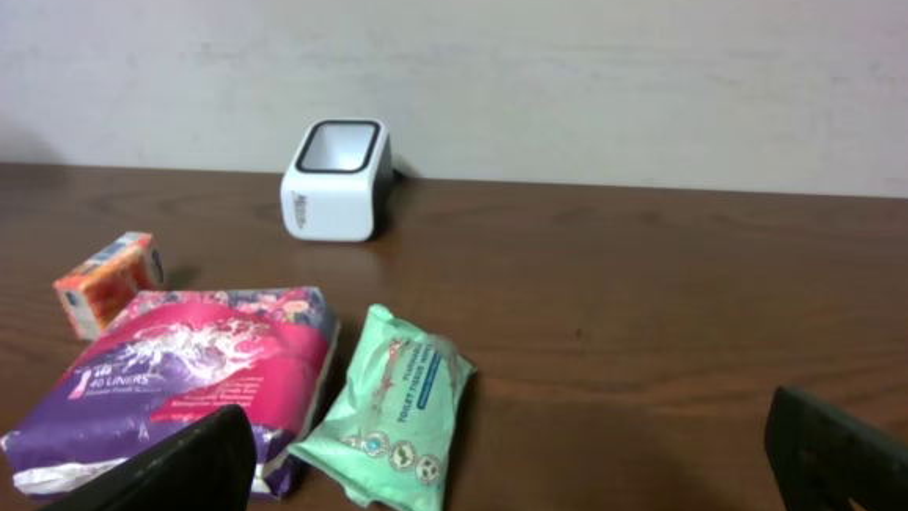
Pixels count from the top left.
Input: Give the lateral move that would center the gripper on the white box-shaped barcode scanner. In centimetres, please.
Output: left 14.6
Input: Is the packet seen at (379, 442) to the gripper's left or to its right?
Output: left
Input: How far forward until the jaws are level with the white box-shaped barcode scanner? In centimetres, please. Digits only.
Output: 38.0
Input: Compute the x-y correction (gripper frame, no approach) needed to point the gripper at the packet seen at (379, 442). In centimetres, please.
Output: left 5.7, then down 11.0
